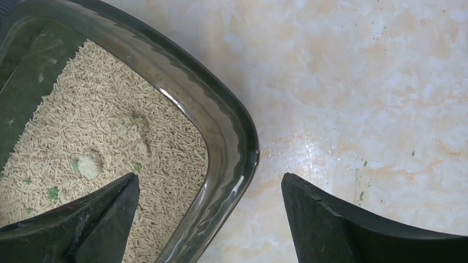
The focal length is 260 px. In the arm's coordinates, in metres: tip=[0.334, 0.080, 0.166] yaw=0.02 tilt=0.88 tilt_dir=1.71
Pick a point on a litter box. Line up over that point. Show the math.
Litter box: at (48, 27)
Going straight down, the gripper lands at: (224, 167)
Error right in the image ≈ -0.176 m
Error up in the image ≈ 0.132 m
Image right, in the arm's axes = (cos(yaw), sin(yaw)) = (cos(0.02), sin(0.02)) = (1.000, 0.020)
Image up, in the arm's axes = (-sin(yaw), cos(yaw)) = (-0.020, 1.000)
Move = error right · image right + error up · image up = -0.176 · (1.000, 0.020) + 0.132 · (-0.020, 1.000) = (-0.179, 0.128) m
Goal = tip + move = (0.334, 0.080) + (-0.179, 0.128) = (0.155, 0.208) m
Distance to move = √((-0.179)² + 0.128²) = 0.220 m
Lined up to begin with (within 0.02 m)? 0.220 ≥ 0.02, so no
